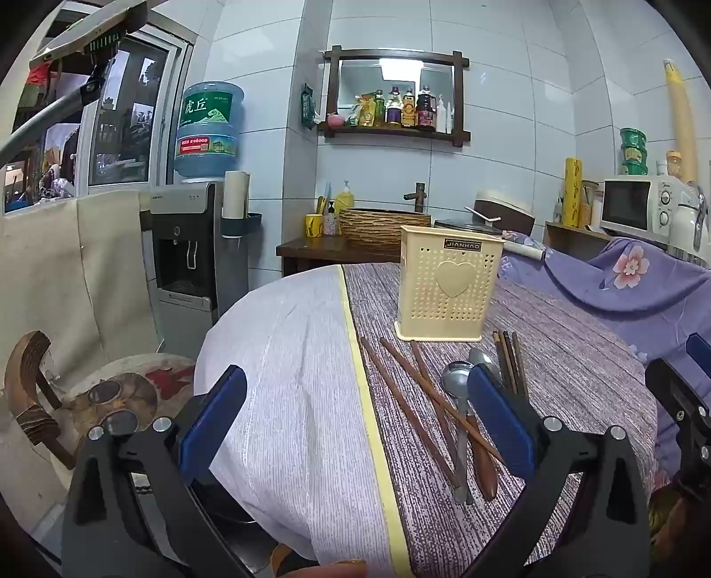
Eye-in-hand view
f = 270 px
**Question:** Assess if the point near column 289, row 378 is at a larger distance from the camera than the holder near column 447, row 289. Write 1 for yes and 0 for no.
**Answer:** 0

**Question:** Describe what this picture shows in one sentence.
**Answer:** A wide-angle view of a tiled kitchen shows robot grippers in front of a cloth-covered round table with chopsticks, spoons and a cream perforated holder, with a water dispenser and a microwave in the background.

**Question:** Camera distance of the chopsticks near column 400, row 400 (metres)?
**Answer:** Approximately 0.256 metres

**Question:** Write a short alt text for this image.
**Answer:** Robot grippers facing a kitchen table with scattered utensils and a cream holder.

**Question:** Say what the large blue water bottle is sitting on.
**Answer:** The water dispenser

